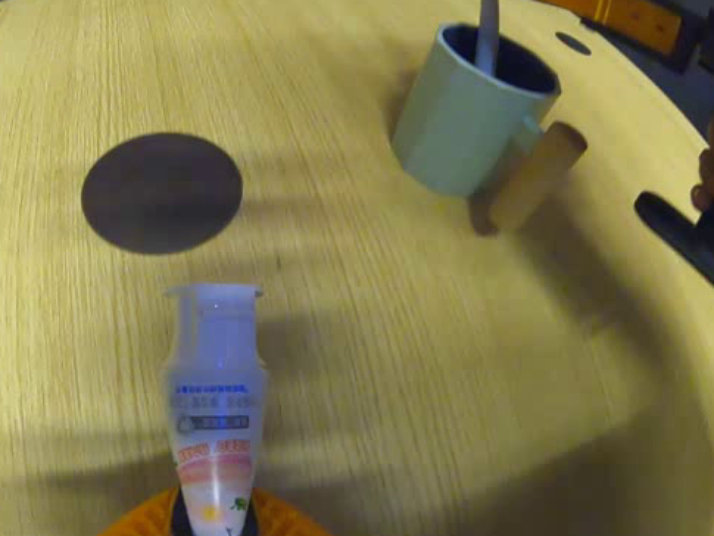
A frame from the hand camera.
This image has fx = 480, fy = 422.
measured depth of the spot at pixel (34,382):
0.146 m
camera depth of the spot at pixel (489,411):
0.201 m
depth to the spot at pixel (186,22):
0.288 m
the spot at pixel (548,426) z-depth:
0.207 m
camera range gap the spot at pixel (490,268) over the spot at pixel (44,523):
0.121 m
